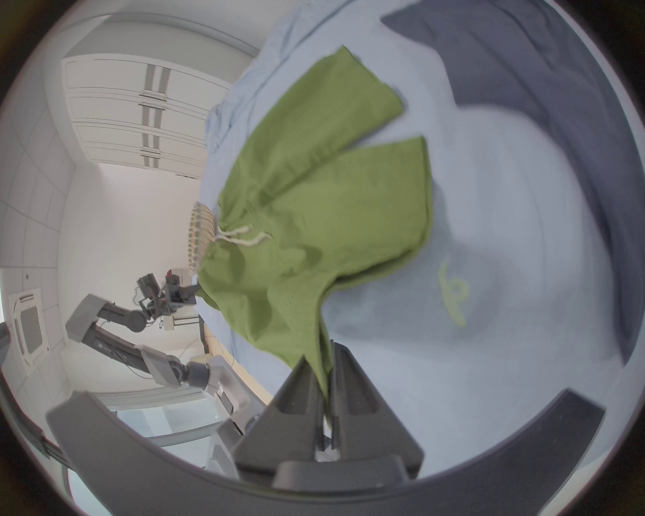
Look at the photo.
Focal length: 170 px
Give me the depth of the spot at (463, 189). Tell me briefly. From where the picture was taken, the spot at (463, 189) is about 106 millimeters away.
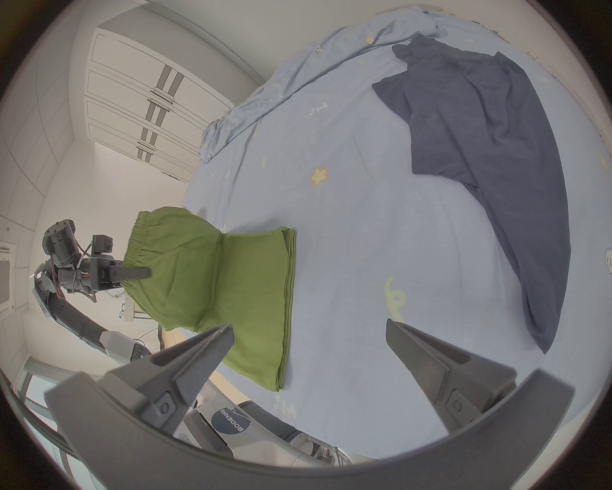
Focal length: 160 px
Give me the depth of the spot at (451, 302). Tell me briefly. From where the picture was taken, the spot at (451, 302) is about 129 millimeters away.
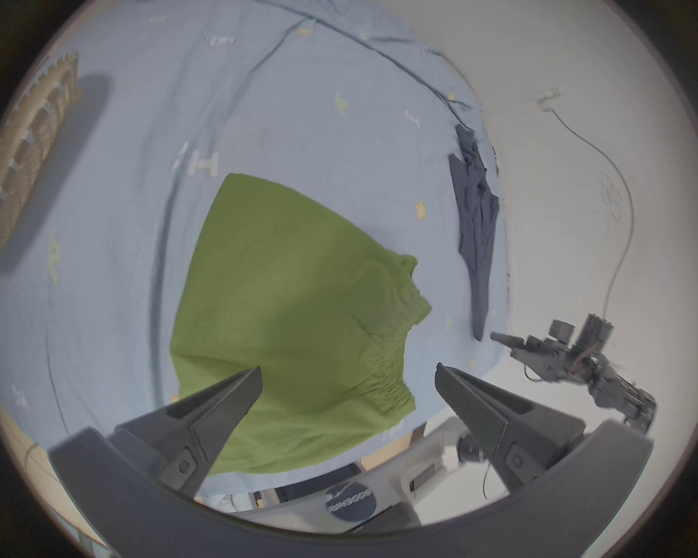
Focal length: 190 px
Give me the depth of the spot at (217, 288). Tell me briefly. From where the picture was taken, the spot at (217, 288) is about 123 millimeters away.
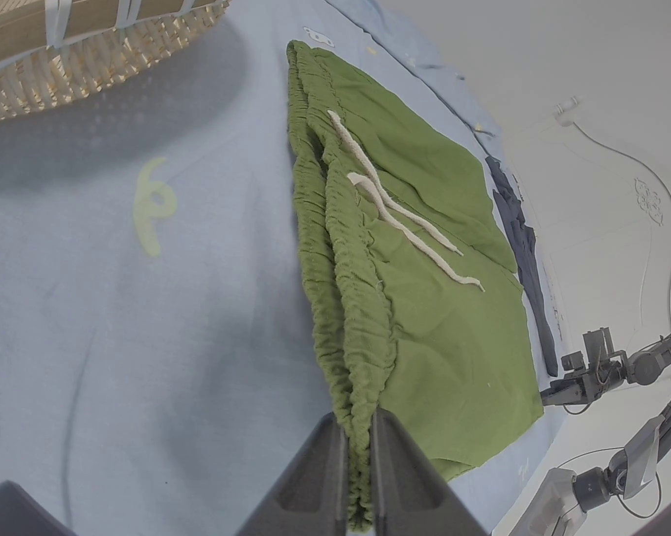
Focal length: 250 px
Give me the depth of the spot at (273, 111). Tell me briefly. From where the picture was taken, the spot at (273, 111) is about 177 millimeters away.
